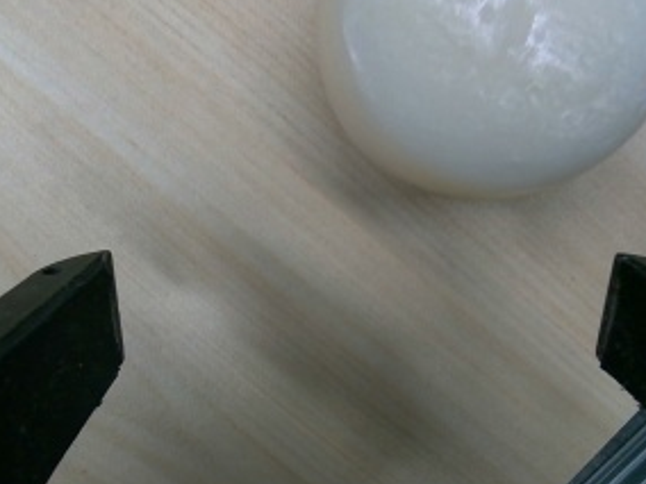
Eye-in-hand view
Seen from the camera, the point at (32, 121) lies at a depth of twelve centimetres.
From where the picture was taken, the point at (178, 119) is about twelve centimetres away.
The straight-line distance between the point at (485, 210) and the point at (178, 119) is eight centimetres.
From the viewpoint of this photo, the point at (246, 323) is thirteen centimetres away.
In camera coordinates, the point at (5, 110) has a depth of twelve centimetres.
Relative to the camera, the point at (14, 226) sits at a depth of twelve centimetres.
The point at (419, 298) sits thirteen centimetres from the camera.
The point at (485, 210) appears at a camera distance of thirteen centimetres.
